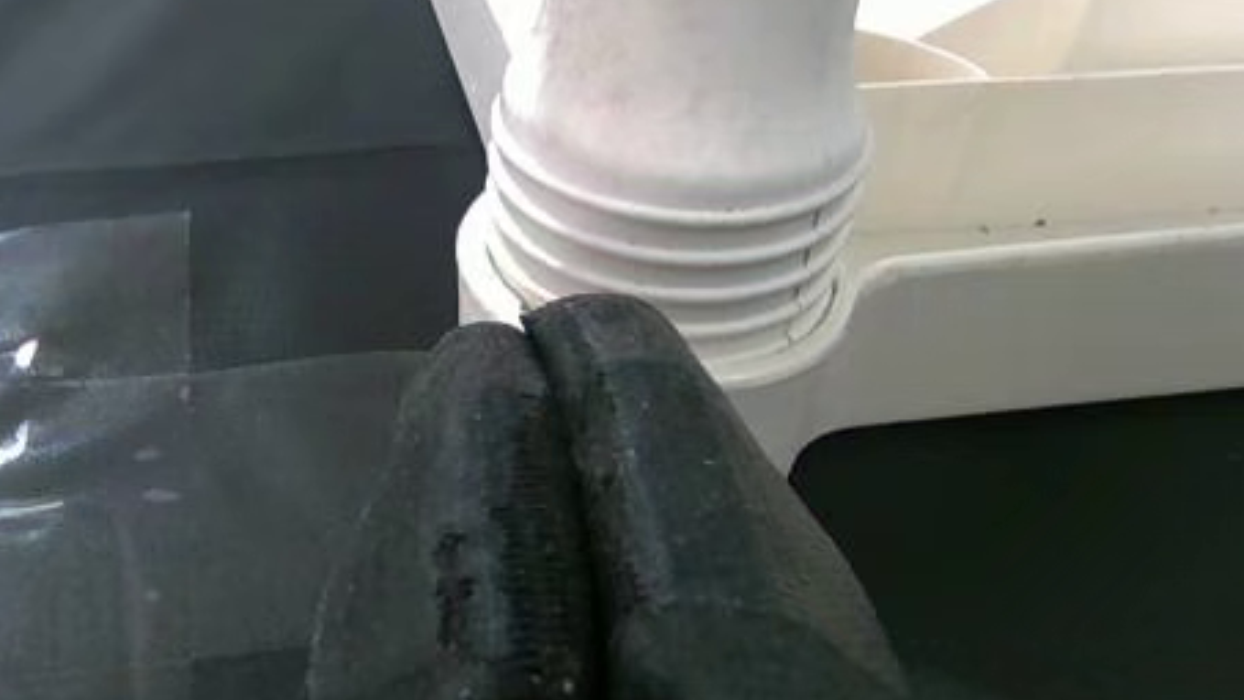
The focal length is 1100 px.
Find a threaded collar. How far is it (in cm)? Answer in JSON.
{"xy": [676, 204], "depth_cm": 14.7}
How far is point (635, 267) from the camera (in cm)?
15.3
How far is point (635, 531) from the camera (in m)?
0.064
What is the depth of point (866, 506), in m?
0.179
